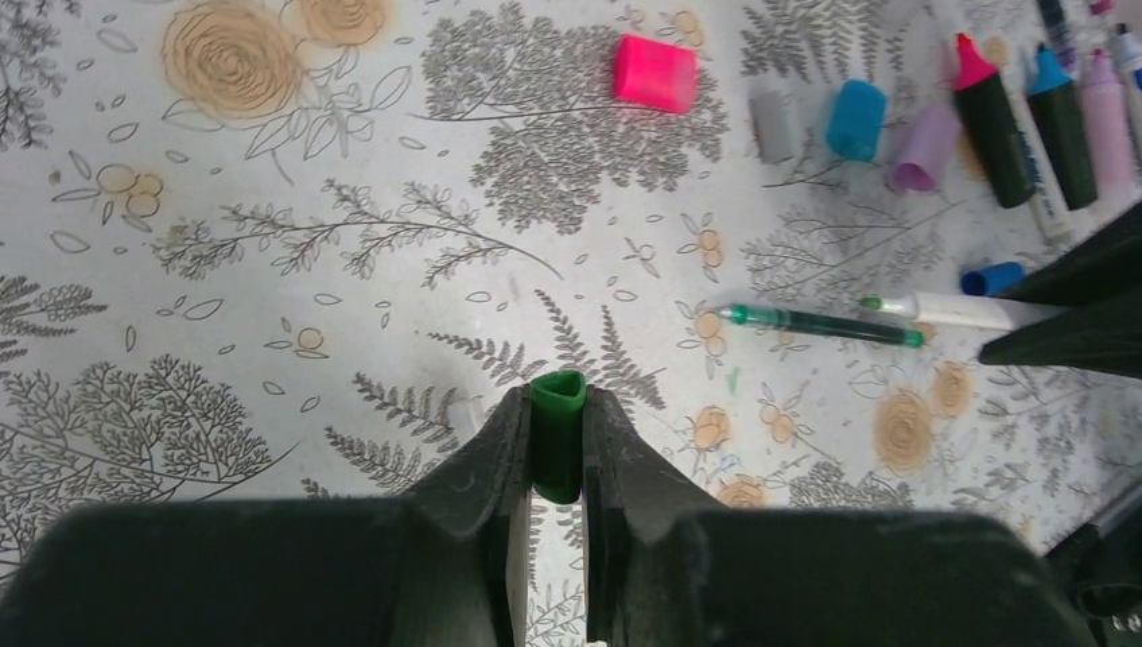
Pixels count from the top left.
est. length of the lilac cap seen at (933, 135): 1.8 inches
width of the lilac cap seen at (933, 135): 0.9 inches
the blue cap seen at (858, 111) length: 1.4 inches
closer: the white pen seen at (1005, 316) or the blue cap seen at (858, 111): the white pen
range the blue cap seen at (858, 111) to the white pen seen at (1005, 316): 4.5 inches
